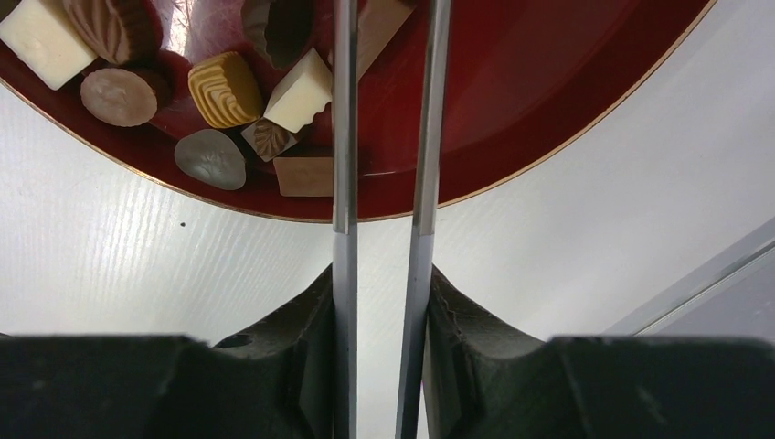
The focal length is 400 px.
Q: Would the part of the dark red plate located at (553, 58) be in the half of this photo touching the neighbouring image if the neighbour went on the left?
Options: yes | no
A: no
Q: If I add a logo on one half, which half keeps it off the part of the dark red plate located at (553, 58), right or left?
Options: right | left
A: left
